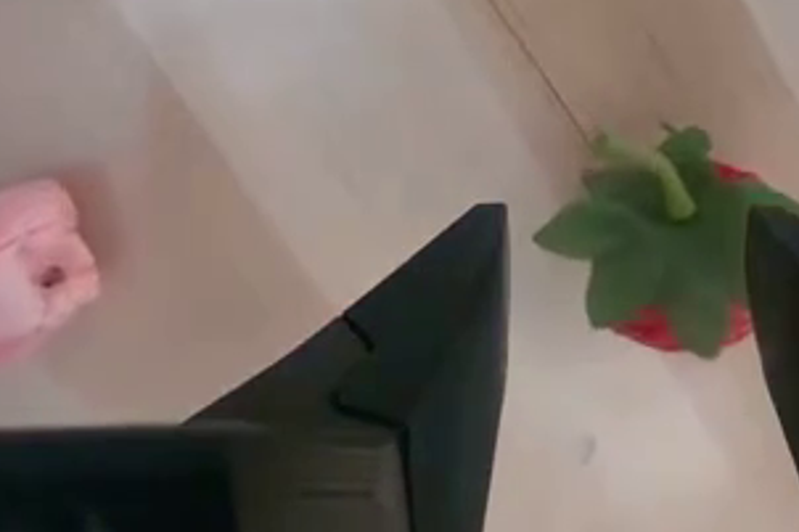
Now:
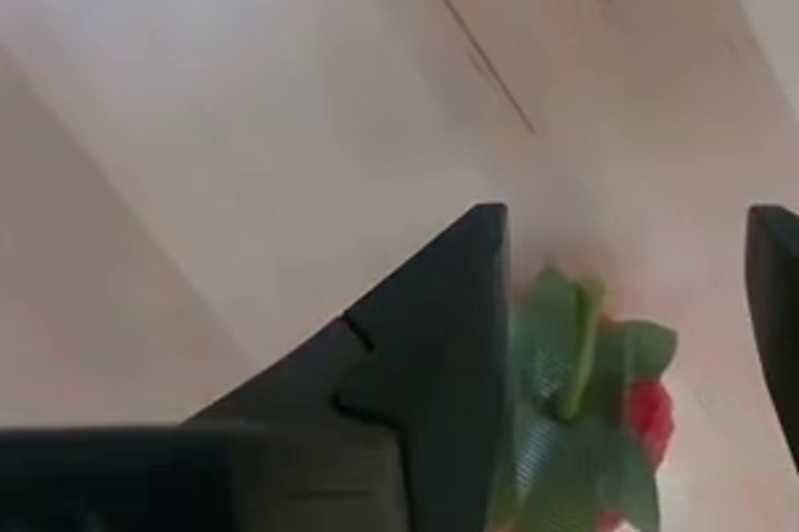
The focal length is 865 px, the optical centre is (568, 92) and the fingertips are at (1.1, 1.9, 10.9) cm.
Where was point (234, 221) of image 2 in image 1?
[344, 219]
